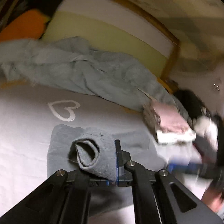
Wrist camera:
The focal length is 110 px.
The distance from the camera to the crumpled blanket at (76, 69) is 500 mm.
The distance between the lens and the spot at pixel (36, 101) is 297 mm.
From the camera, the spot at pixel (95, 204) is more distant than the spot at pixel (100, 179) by 52 mm.
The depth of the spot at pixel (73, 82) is 479 mm.
